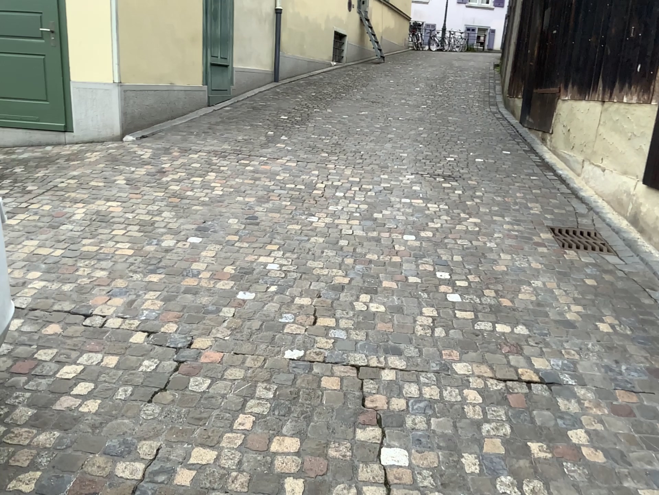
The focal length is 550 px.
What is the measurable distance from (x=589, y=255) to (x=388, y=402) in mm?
2400

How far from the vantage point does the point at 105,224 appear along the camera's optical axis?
3951 millimetres

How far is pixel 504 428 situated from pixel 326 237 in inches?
82.6

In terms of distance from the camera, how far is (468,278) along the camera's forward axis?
136 inches

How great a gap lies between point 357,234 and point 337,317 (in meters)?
1.23

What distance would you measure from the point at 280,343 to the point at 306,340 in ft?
0.42

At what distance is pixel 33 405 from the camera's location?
2129 mm

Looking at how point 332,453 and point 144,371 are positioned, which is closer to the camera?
point 332,453

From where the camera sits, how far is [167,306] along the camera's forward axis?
293 cm

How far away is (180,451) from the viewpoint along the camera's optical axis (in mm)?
1965

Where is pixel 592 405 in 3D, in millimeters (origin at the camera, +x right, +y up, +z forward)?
(1147, -671, 2342)

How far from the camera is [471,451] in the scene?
6.70 feet

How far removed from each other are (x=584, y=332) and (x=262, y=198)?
2747 mm

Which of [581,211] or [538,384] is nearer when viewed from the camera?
[538,384]

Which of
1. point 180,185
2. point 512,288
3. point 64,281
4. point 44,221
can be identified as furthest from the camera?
point 180,185

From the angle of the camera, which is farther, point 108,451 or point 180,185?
point 180,185

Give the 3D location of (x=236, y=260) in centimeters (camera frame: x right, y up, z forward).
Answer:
(-57, -8, 354)

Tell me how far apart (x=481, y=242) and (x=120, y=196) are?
2914mm

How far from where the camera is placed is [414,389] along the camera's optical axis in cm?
238

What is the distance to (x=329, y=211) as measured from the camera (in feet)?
14.7

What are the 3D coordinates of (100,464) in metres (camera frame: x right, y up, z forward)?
(-0.77, -0.74, 1.88)

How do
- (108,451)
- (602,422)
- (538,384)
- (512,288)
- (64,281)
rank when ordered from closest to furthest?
(108,451) → (602,422) → (538,384) → (64,281) → (512,288)

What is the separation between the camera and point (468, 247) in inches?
155
